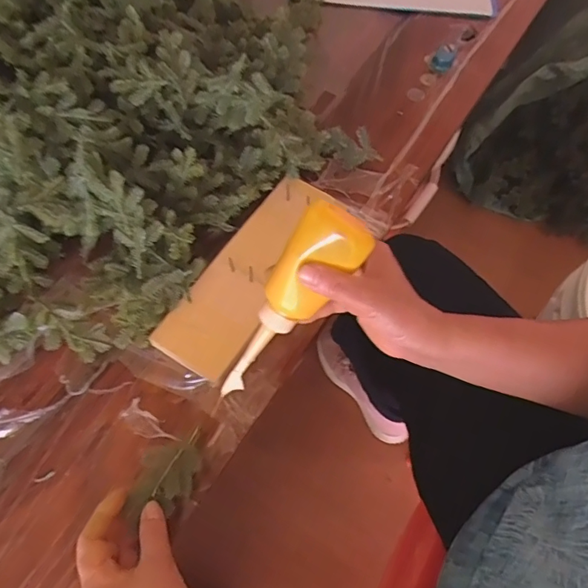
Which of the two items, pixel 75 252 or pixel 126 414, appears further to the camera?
pixel 75 252

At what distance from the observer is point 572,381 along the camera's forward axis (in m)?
0.356

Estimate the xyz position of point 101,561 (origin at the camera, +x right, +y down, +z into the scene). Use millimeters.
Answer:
(-137, 190, 339)

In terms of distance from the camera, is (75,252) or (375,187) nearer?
(75,252)

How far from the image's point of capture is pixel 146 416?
17.40 inches

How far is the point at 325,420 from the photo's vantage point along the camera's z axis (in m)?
0.859

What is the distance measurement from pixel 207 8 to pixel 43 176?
306 millimetres

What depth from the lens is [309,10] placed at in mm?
663

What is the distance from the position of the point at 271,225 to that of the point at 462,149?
67.2 cm

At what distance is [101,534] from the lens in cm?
35.3

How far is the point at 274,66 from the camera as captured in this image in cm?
56.4

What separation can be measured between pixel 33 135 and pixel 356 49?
0.463 meters

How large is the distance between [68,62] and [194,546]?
2.271 feet

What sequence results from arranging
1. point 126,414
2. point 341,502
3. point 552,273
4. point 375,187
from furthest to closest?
point 552,273 > point 341,502 > point 375,187 > point 126,414

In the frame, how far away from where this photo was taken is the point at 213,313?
470 mm

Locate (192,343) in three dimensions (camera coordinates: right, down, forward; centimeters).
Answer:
(-9.7, 4.8, 45.4)

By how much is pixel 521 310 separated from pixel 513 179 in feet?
0.911

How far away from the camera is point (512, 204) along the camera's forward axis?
1.037 m

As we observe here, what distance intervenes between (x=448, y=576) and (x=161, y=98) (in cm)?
51.8

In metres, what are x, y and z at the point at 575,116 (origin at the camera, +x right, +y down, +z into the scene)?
(0.557, -0.351, 0.943)

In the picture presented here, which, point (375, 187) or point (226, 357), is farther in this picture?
point (375, 187)

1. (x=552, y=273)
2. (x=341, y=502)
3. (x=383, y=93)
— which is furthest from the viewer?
(x=552, y=273)

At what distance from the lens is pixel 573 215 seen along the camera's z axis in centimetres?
99.0
